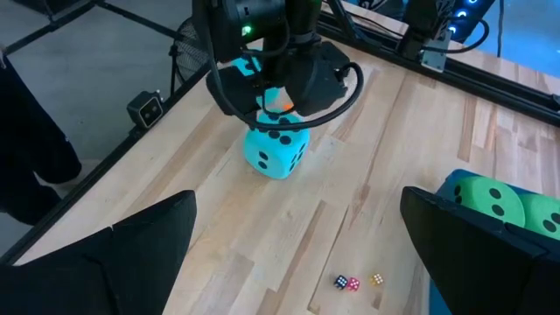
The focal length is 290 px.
Seen from the reverse side of a transparent slide of this photo, which side of the dice at (x=341, y=281) is the green die at (x=485, y=195) on: left or right?
left
If x-coordinates increased from the right edge toward the left edge, would the teal die at (x=275, y=149) have a lower x-coordinate than the green die at (x=485, y=195)?
no
